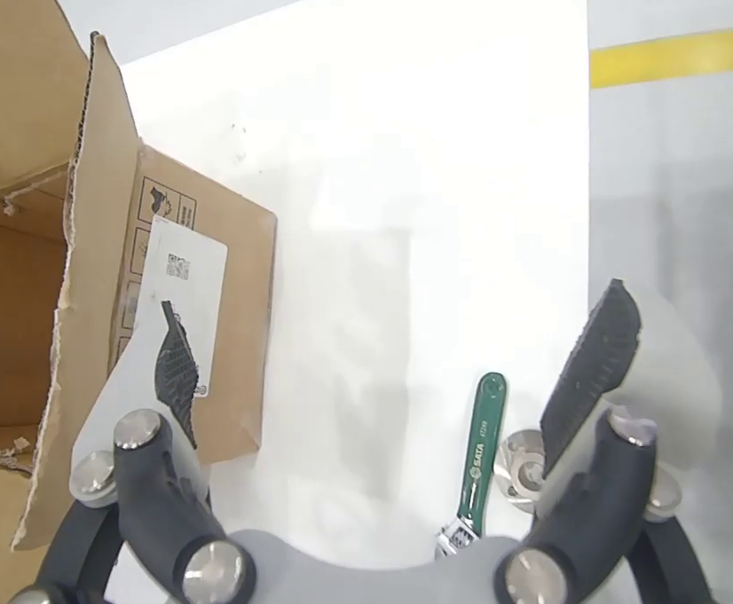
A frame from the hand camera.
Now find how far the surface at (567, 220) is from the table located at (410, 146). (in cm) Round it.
Close to 16 centimeters.

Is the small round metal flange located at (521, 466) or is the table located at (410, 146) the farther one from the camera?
The table is farther.

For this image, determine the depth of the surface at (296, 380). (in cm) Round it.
Roughly 40 centimeters from the viewpoint.

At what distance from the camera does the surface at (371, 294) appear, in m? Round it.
Estimated at 0.38 meters.

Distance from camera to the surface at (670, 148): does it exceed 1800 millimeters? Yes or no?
no

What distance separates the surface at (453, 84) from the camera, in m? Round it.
About 0.37 meters.

